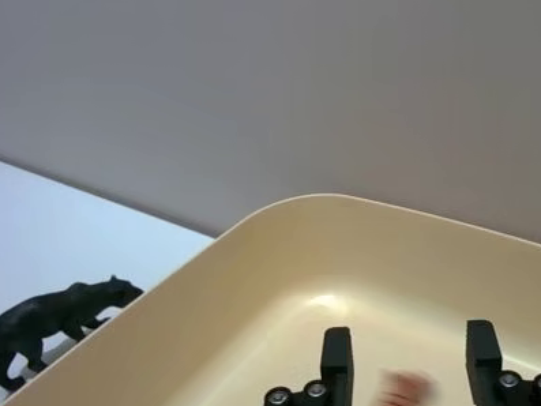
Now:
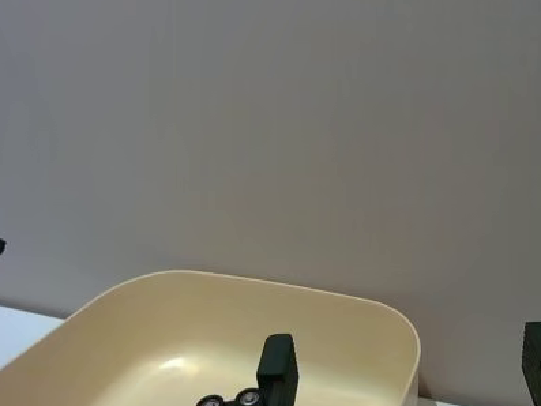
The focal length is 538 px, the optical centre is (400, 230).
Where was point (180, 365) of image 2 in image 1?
[328, 304]
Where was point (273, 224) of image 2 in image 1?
[463, 144]
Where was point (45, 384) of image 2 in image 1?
[187, 314]
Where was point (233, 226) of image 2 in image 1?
[409, 144]
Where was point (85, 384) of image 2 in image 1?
[228, 316]
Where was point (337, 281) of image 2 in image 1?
[538, 226]
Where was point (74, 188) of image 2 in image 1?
[220, 86]
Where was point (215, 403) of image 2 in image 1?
on the gripper
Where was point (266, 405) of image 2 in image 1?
on the gripper
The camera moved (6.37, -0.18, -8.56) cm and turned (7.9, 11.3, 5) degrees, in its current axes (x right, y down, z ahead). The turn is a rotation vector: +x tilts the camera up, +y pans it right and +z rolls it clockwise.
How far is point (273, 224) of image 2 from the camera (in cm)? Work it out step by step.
In image 1: (463, 144)
Lens distortion: small
With the camera's turn undone = (463, 144) rotated by (-7.9, -11.3, -5) degrees = (352, 219)
Parallax in x = 352 - 273 = 79 px
Pixels from centre = 352 - 400 = -48 px
Depth = (focal length * move right - pixels from centre * move ahead) / parallax = (538 * 6.37 - (-48) * (-8.56)) / 79 = (3427.06 - 410.88) / 79 = 3016.18 / 79 = 38.2 cm
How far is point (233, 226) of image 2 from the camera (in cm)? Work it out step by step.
In image 1: (409, 144)
Lens distortion: small
With the camera's turn undone = (409, 144) rotated by (-7.9, -11.3, -5) degrees = (298, 222)
Parallax in x = 298 - 233 = 65 px
Pixels from centre = 298 - 400 = -102 px
Depth = (focal length * move right - pixels from centre * move ahead) / parallax = (538 * 6.37 - (-102) * (-8.56)) / 65 = (3427.06 - 873.12) / 65 = 2553.94 / 65 = 39.3 cm
